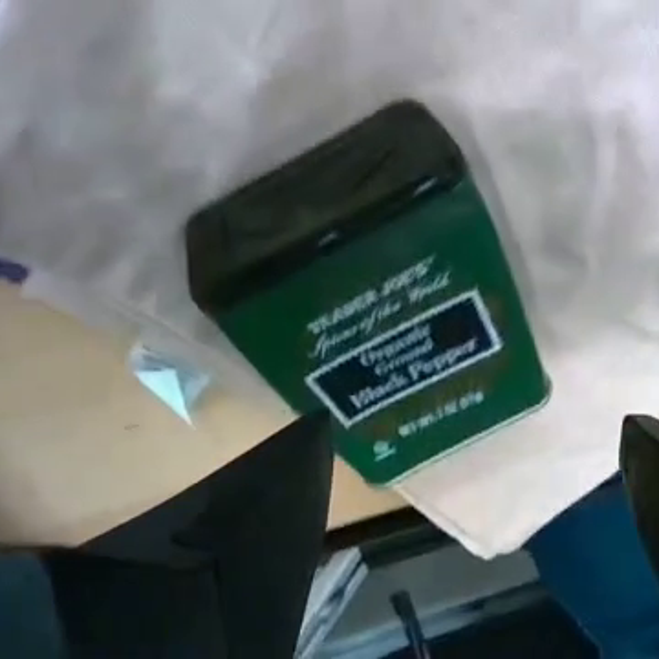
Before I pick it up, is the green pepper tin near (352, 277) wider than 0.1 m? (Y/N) N.
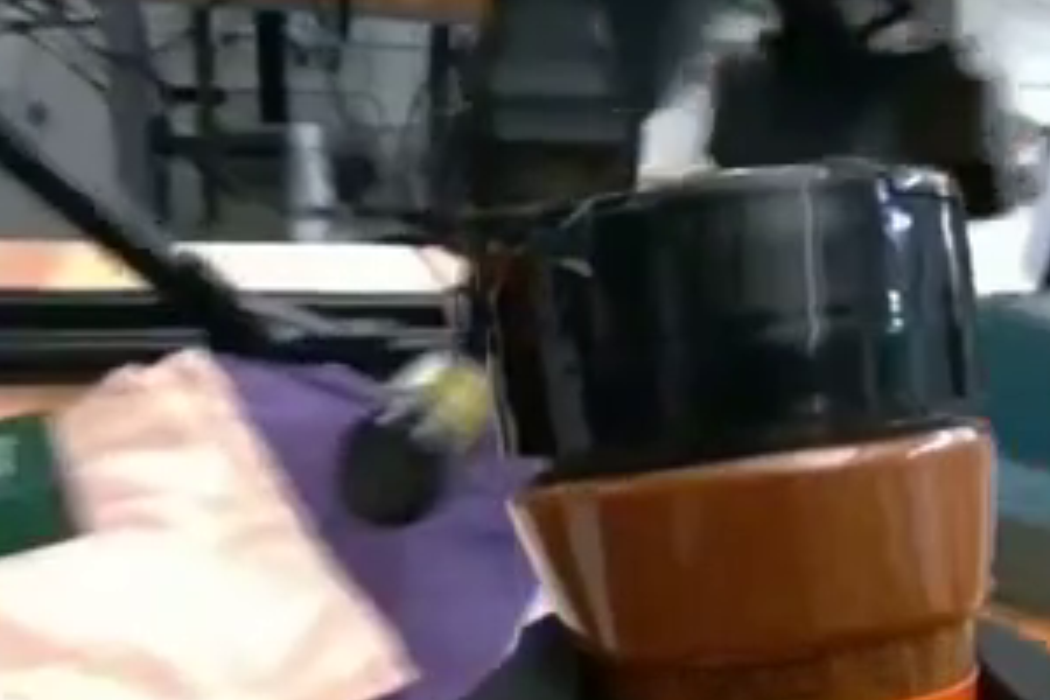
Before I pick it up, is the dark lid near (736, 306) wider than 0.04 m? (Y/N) N.
